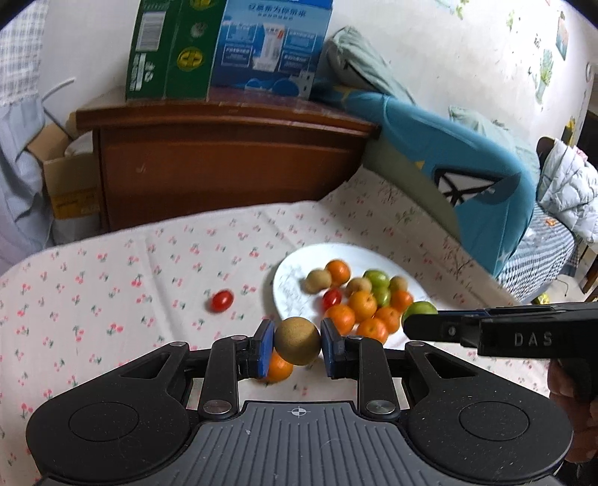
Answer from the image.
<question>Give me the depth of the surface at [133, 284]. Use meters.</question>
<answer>Around 0.270 m.</answer>
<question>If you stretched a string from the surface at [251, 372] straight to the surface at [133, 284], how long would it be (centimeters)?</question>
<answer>Looks like 23.5 cm.</answer>
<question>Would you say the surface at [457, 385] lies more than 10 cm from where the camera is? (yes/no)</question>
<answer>No</answer>
